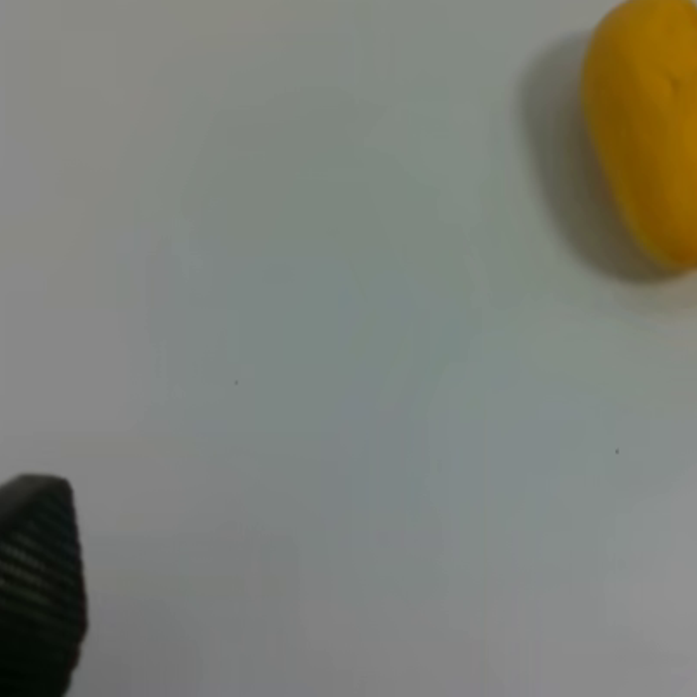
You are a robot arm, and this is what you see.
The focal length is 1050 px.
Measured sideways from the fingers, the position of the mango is 2.9 inches to the right.
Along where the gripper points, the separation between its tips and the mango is 9.8 inches.
